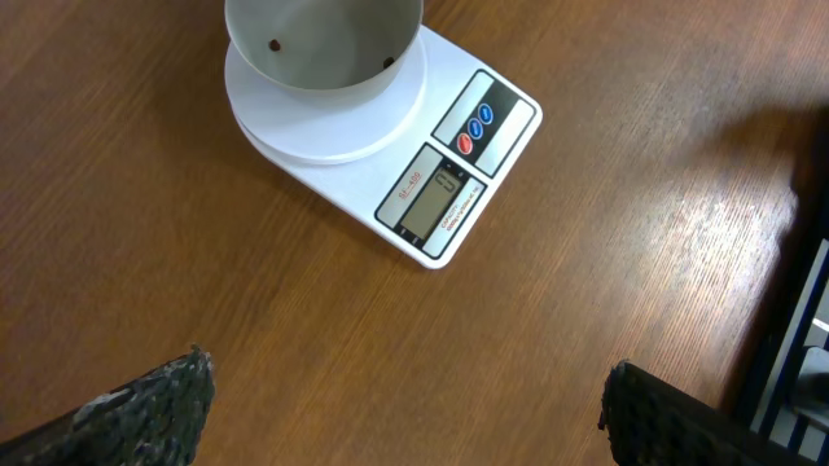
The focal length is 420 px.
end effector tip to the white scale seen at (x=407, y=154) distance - 226 mm
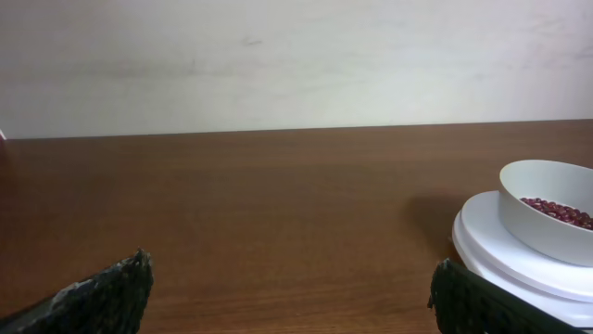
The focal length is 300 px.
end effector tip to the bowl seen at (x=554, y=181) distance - 359 mm
